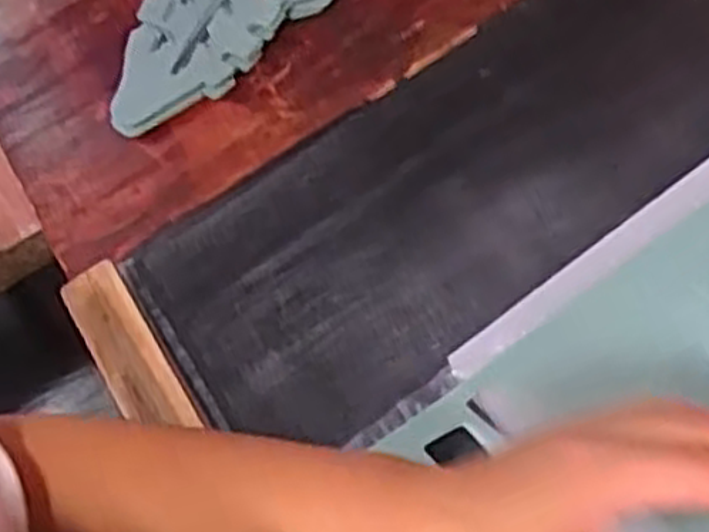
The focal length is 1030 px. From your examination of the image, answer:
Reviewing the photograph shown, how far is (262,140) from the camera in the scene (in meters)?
0.630

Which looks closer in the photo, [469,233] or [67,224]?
[469,233]

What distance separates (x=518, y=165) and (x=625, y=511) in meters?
0.258

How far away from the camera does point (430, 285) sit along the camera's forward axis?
0.540 m

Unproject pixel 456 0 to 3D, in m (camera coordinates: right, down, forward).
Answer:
(0.062, -0.162, 0.632)

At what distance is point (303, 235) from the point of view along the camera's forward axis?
1.876 feet

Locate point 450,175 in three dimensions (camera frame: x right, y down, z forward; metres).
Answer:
(0.053, -0.050, 0.568)

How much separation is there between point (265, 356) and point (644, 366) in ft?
0.640

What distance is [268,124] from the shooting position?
2.076ft

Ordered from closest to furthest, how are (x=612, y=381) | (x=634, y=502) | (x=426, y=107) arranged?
(x=634, y=502)
(x=612, y=381)
(x=426, y=107)

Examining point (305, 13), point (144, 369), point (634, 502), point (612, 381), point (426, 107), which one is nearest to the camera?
point (634, 502)

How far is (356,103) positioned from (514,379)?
0.224 meters

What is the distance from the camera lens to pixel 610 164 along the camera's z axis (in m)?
0.546

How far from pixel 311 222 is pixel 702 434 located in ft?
0.920

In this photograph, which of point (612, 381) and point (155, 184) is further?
point (155, 184)

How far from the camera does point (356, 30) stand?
65.5cm

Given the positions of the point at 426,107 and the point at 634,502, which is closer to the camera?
the point at 634,502

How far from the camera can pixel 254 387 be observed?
1.736 ft

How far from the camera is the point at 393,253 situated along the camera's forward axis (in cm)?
55.6

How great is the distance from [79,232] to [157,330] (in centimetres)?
10.4

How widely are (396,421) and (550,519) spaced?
13.7cm

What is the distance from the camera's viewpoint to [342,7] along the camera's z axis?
26.36 inches

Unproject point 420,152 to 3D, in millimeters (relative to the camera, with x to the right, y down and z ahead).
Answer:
(37, -63, 578)
